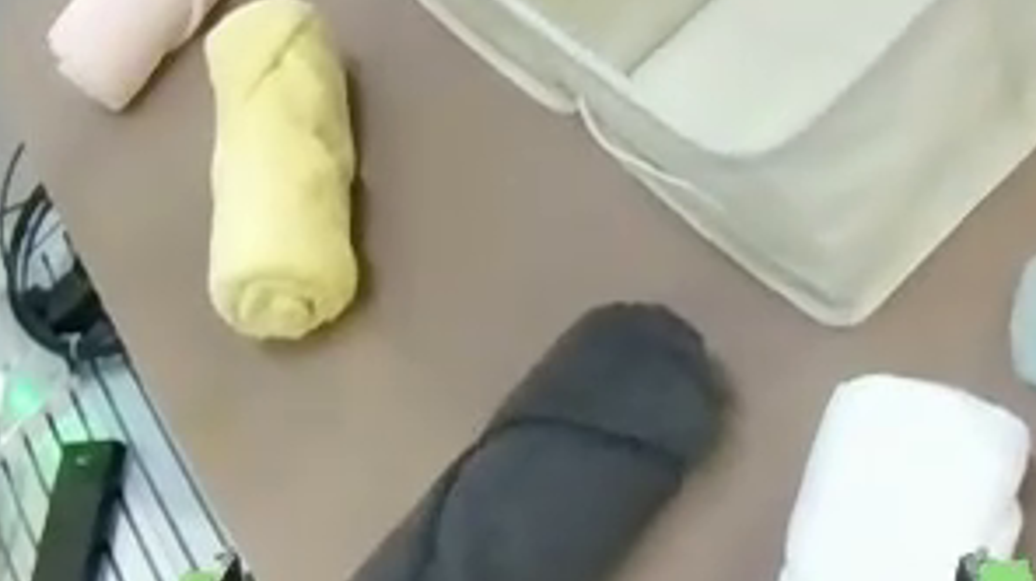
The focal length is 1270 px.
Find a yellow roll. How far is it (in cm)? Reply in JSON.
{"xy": [285, 271], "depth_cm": 66.5}
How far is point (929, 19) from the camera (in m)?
0.483
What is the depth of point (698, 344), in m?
0.564
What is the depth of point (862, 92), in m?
0.484
